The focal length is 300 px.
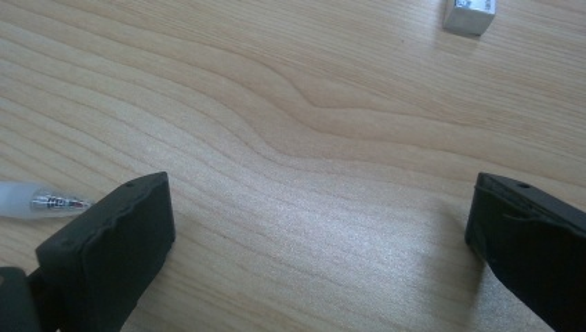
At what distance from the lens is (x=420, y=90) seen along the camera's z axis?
0.123m

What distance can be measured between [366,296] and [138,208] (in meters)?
0.068

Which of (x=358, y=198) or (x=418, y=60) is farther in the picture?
(x=418, y=60)

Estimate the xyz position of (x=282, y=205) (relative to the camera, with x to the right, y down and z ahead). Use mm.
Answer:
(-3, 13, 102)

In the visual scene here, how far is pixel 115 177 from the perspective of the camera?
4.17 inches

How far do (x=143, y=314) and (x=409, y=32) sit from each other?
152 millimetres

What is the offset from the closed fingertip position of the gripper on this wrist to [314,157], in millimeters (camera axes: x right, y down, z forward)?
(-1, -10, -3)

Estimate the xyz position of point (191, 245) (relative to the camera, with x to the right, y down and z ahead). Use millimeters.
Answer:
(-32, 25, 95)

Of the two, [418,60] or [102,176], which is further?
[418,60]

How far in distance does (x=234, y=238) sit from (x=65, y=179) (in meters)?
0.065

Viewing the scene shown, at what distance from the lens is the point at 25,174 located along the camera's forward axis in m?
0.106

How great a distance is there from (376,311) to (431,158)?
5.6 cm

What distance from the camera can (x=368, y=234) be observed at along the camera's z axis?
0.097 meters

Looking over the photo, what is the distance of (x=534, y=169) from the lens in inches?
4.19

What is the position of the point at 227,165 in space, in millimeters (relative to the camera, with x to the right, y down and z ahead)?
(-23, 0, 108)

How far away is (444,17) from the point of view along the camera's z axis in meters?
0.142

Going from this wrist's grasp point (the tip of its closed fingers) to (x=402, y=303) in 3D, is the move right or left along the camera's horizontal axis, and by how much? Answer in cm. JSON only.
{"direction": "right", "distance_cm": 2.4}

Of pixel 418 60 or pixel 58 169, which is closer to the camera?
pixel 58 169

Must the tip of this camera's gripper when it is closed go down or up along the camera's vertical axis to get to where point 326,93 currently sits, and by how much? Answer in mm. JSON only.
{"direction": "up", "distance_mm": 36}

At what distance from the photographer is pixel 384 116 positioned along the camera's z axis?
117mm

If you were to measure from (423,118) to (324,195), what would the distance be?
51 mm

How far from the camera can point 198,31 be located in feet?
0.456

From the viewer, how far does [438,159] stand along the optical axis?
0.108m

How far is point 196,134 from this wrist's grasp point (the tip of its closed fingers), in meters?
0.049

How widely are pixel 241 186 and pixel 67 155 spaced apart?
0.066 metres
